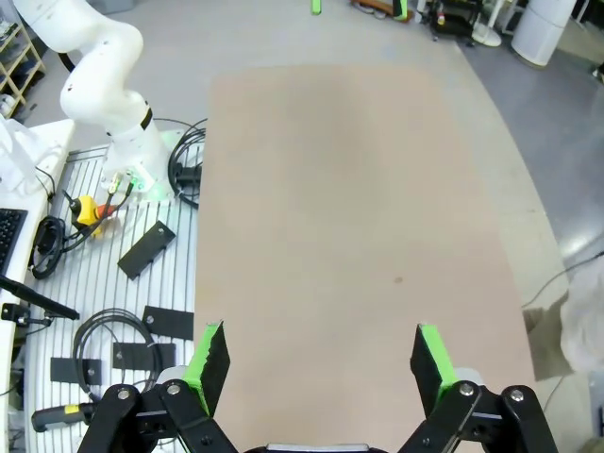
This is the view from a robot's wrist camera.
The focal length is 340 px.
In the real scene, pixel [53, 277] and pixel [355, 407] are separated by 778 millimeters, point to point.
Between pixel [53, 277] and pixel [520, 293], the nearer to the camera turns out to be pixel [53, 277].
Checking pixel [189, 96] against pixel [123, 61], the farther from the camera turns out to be pixel [189, 96].
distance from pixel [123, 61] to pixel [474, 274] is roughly 781 millimeters
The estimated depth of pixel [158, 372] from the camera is 612 millimeters.
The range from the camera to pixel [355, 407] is 484 millimeters.
